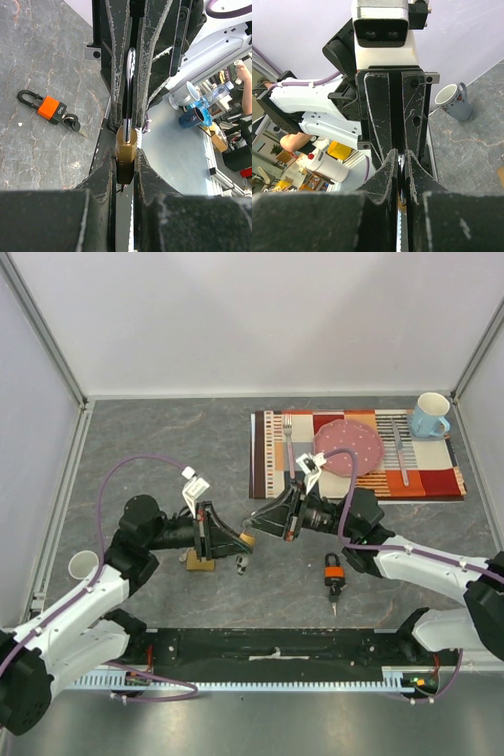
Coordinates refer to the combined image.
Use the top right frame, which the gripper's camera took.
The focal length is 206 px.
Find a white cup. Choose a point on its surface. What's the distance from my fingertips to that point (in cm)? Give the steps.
Where the fingertips would meet: pixel (402, 155), depth ≈ 14.9 cm
White cup: pixel (454, 103), depth ≈ 50.7 cm
Ahead = object depth - fingertip depth = 50.7 - 14.9 = 35.8 cm
Right of the fingertips ≈ 12.3 cm
Down from the fingertips ≈ -7.8 cm
Total distance = √(ahead² + right² + down²) = √(35.8² + 12.3² + (-7.8)²) = 38.6 cm
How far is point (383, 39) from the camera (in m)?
0.17
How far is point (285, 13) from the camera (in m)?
0.59
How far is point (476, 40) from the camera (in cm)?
64.2
